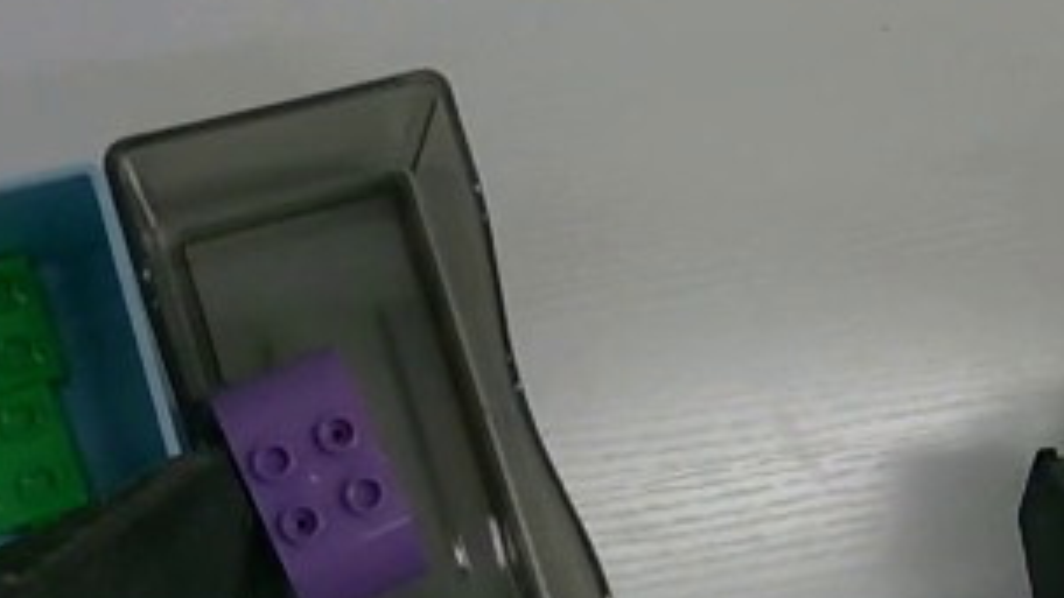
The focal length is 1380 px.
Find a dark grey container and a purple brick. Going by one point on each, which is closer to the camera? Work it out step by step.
Dark grey container: pixel (306, 225), depth ≈ 37.7 cm
Purple brick: pixel (313, 466), depth ≈ 32.6 cm
Comparison: 32.6 < 37.7
Answer: purple brick
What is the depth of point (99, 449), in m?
0.347
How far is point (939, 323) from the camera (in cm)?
42.3
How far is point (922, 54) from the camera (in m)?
0.440
